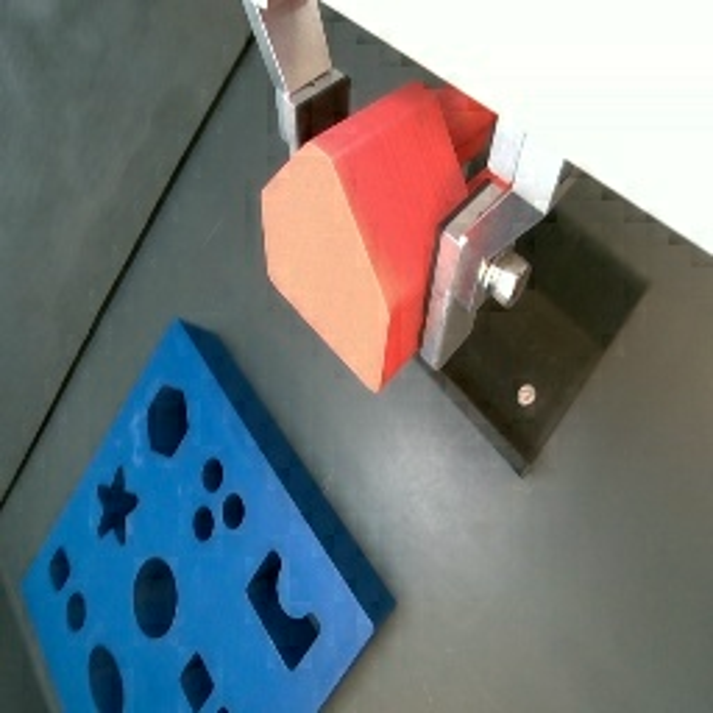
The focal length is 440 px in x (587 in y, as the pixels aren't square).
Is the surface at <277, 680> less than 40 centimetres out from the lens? Yes.
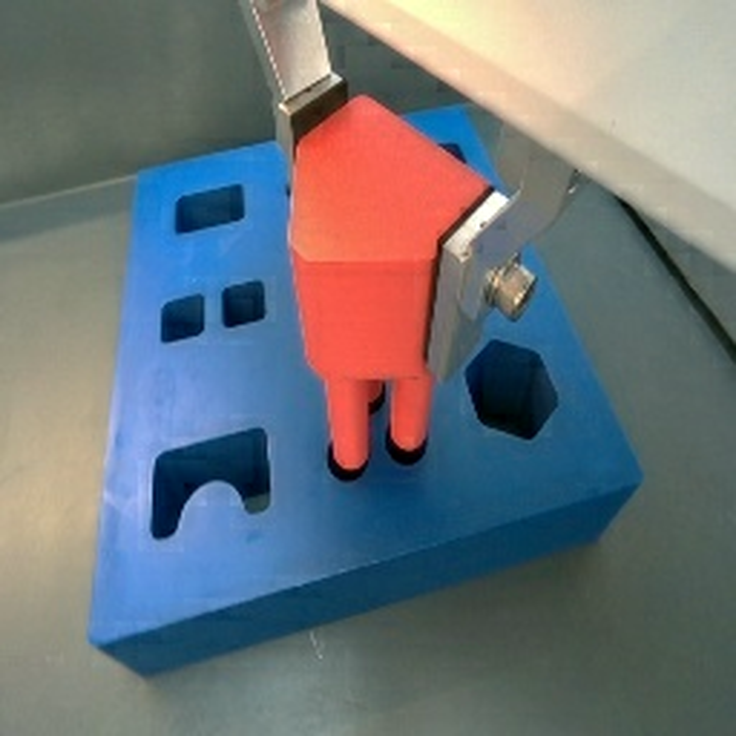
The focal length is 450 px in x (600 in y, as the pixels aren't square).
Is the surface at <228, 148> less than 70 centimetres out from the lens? Yes.
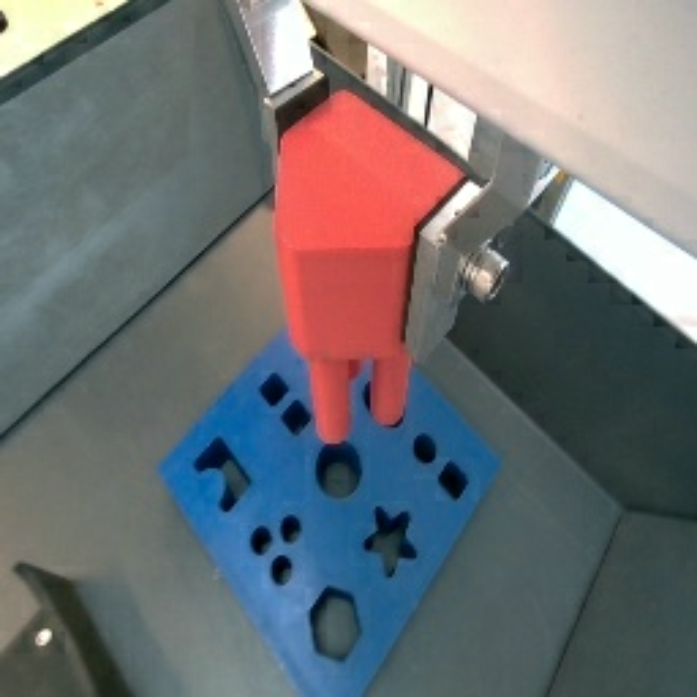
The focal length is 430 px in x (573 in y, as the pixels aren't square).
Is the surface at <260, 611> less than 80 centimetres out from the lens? Yes.
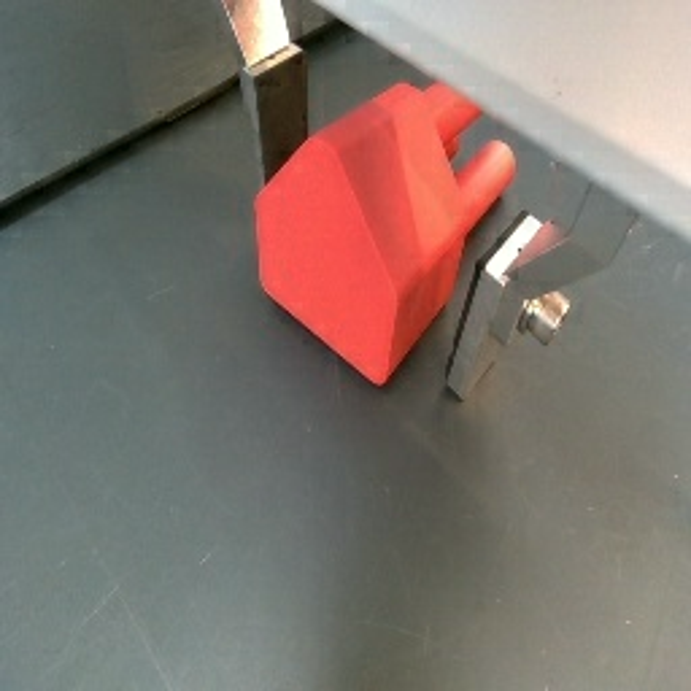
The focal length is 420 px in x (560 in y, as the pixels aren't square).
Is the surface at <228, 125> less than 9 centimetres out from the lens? No.
